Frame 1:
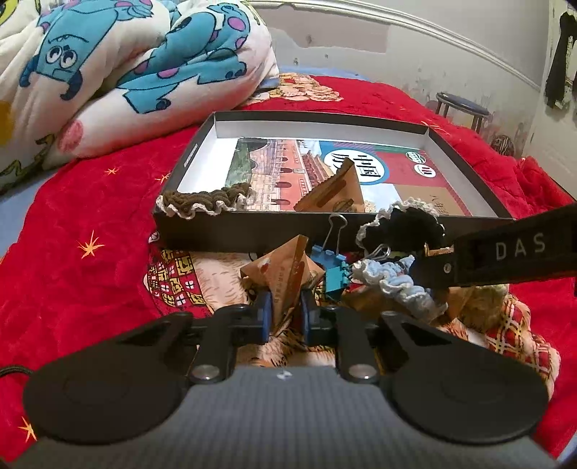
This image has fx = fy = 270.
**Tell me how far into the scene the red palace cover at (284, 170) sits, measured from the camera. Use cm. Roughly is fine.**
about 29 centimeters

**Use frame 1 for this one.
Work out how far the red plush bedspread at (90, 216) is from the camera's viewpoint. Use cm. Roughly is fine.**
about 22 centimeters

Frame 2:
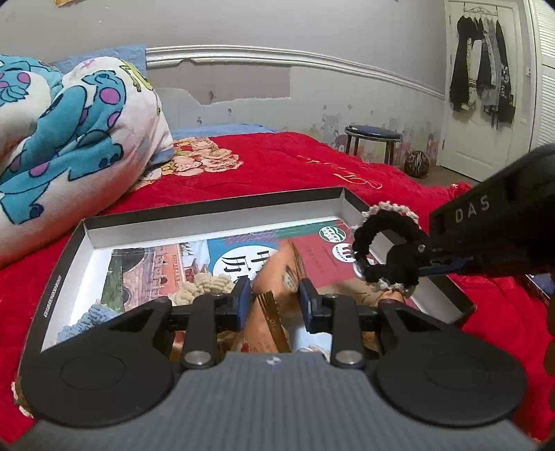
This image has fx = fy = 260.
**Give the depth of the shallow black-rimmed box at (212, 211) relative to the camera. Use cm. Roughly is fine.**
about 28 centimeters

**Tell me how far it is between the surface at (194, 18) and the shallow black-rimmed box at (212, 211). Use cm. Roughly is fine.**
about 108 centimeters

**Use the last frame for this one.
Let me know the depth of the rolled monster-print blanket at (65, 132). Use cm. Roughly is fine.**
about 25 centimeters

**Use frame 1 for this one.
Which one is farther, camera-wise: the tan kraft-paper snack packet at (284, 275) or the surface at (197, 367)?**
the tan kraft-paper snack packet at (284, 275)

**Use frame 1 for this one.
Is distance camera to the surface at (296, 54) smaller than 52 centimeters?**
nope

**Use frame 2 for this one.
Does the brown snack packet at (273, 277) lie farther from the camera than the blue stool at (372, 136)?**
nope

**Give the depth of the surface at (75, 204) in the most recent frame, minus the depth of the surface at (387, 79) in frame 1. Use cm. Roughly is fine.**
-93 centimeters

